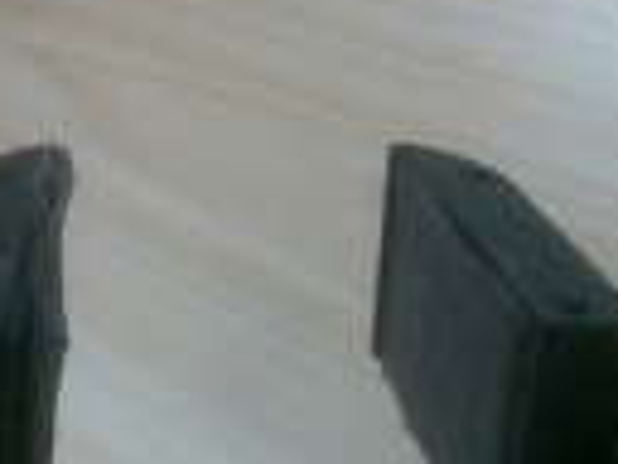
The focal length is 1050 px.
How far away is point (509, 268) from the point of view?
82 millimetres

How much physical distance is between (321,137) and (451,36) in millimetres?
38

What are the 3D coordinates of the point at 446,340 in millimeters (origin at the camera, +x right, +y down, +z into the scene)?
(11, 9, 90)

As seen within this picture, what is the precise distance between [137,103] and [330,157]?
0.042 m

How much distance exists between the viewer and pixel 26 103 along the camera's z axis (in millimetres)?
215

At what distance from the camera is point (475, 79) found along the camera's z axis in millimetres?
214

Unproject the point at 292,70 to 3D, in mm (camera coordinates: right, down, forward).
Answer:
(-4, -34, 218)

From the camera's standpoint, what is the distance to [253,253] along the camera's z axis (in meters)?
0.189

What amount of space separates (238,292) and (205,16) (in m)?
0.075

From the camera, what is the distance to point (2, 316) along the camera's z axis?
0.235 ft

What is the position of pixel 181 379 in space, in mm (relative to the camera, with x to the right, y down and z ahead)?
(-21, 24, 173)

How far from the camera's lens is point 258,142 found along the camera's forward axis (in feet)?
0.674

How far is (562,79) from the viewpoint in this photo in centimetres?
21.3

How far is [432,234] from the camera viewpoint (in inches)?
3.68

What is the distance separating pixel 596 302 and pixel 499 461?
13mm

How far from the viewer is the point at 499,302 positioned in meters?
0.079
